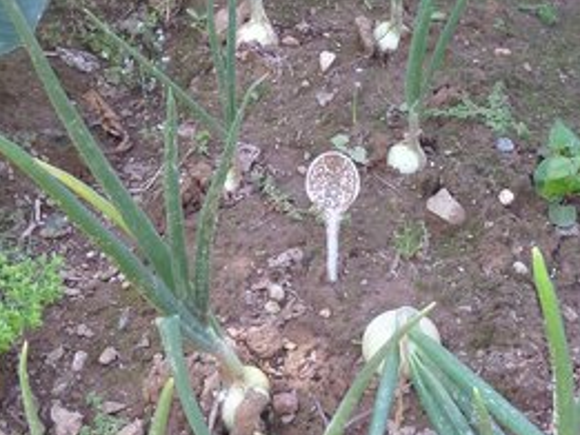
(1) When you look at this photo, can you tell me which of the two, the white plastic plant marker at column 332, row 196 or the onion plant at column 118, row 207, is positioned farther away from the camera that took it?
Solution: The white plastic plant marker, by depth.
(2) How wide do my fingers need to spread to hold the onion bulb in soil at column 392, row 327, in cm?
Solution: Just about 6.0 cm.
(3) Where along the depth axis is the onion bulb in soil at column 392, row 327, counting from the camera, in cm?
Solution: I'd estimate 88.1 cm.
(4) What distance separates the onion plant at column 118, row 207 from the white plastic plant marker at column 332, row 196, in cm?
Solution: Roughly 25.4 cm.
